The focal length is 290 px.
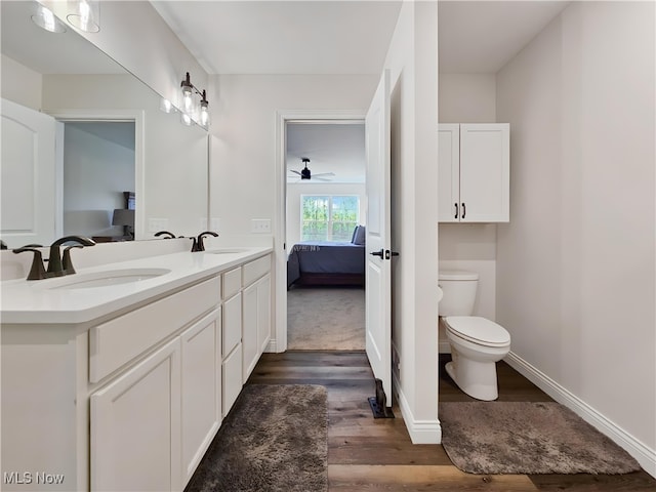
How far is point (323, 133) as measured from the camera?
413 cm

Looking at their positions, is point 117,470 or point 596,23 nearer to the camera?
point 117,470

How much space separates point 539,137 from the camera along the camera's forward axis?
6.43 feet

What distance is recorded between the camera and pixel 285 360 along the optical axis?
236cm

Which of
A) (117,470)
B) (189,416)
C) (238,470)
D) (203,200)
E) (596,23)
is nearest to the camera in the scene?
(117,470)

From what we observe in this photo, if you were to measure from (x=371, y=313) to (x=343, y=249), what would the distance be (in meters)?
3.00

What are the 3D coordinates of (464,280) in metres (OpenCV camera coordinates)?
(1.04, 0.26, 2.18)

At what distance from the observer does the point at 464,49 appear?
211 cm

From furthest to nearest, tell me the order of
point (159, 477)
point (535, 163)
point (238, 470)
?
1. point (535, 163)
2. point (238, 470)
3. point (159, 477)

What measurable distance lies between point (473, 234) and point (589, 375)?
118 cm

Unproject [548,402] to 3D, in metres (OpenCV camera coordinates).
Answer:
(1.37, 0.97, 1.77)

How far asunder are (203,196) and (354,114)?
4.83 feet

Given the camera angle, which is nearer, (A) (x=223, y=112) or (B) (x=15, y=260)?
(B) (x=15, y=260)

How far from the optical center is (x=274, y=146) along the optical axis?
2494 millimetres

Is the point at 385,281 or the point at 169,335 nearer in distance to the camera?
the point at 169,335

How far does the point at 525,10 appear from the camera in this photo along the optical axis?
175 cm

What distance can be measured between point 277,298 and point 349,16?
83.6 inches

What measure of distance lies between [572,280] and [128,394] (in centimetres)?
221

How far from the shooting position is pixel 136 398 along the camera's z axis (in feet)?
2.52

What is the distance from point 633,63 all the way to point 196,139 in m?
2.71

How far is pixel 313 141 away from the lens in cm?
452

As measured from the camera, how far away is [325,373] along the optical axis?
2135 millimetres

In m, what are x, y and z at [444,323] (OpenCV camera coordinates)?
(0.80, 0.53, 1.96)
